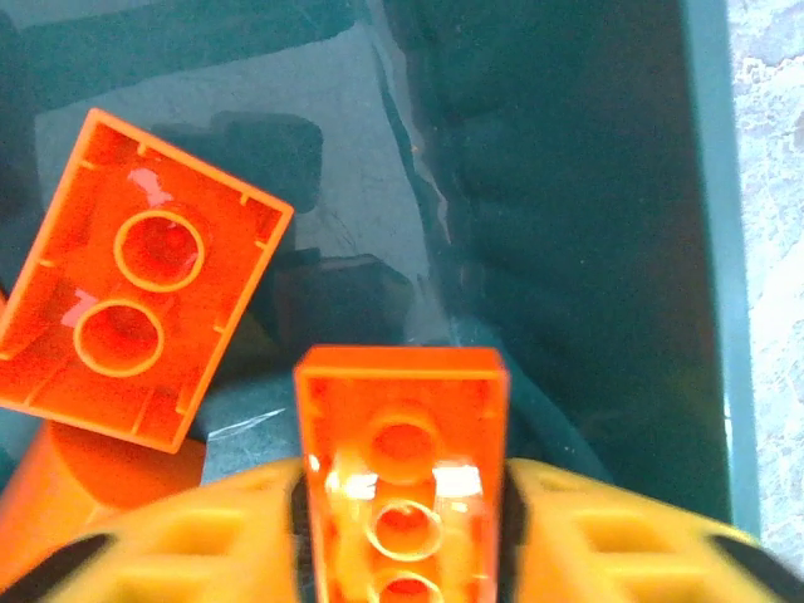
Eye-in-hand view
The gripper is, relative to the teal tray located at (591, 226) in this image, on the left.
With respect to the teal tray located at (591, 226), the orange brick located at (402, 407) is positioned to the left in the frame.
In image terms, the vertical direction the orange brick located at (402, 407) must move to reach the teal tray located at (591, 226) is up.
